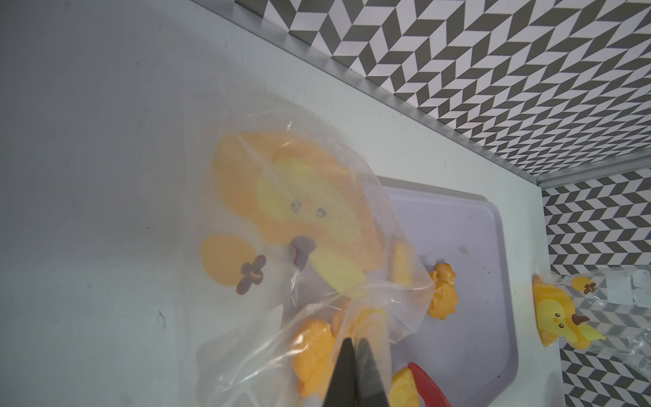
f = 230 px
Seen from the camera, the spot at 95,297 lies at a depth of 12.9 cm.
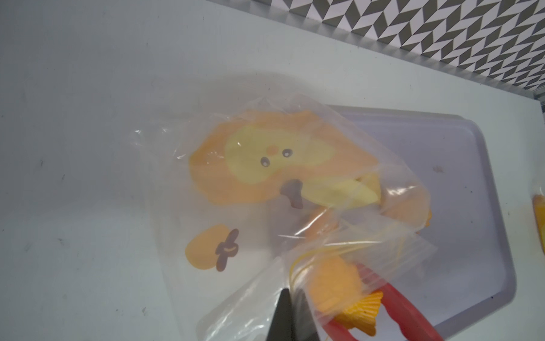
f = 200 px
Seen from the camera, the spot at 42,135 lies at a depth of 16.2 cm.
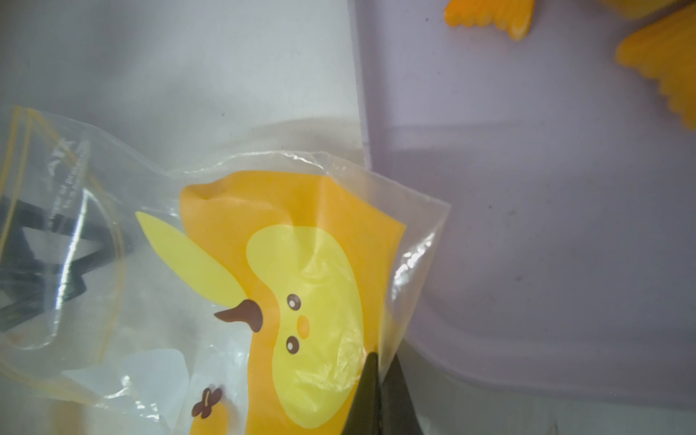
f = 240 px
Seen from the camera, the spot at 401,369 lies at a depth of 8.3 cm.
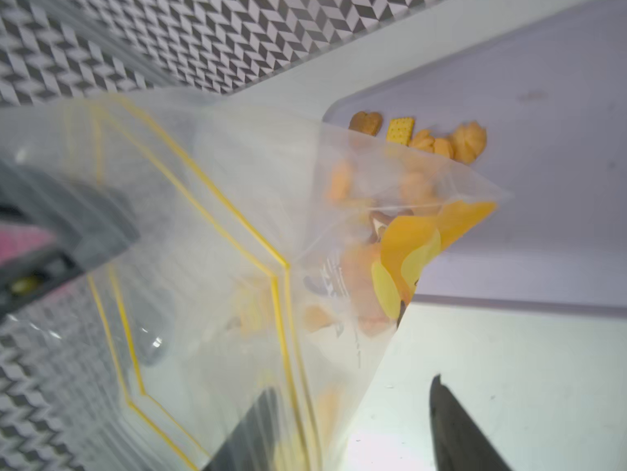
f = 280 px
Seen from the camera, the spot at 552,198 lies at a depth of 22.7 cm.
